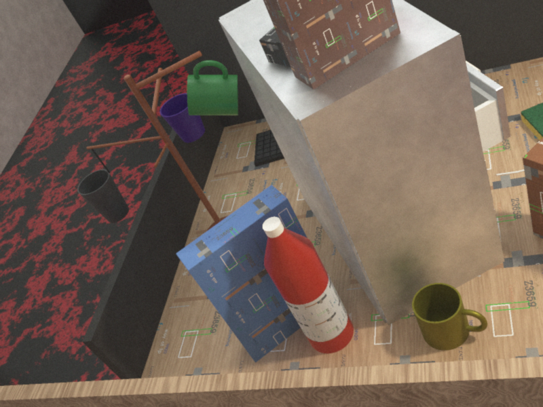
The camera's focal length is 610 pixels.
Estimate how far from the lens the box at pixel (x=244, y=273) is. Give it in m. 1.06 meters.
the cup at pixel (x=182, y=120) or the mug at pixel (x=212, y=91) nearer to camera Pretty sure it's the mug.
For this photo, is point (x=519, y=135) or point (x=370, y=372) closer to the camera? Point (x=370, y=372).
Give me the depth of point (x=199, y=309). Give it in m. Its depth is about 1.33 meters.
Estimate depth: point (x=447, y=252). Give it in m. It's 1.06 meters away.
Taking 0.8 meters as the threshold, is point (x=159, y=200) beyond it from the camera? yes
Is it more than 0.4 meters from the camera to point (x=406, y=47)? yes
